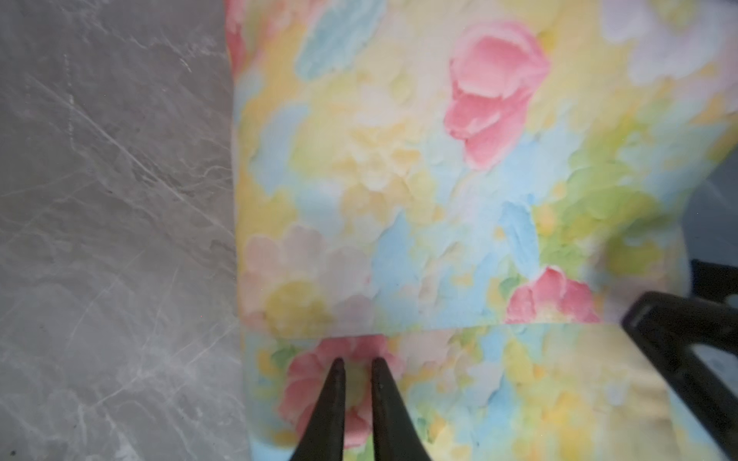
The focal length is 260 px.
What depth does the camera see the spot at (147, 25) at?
It's roughly 11.8 centimeters from the lens.
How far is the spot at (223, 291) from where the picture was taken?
Estimated at 12.2 centimeters.
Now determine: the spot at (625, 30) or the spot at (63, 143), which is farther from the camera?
The spot at (63, 143) is further away.
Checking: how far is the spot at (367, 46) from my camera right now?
It's 7.2 centimeters away.
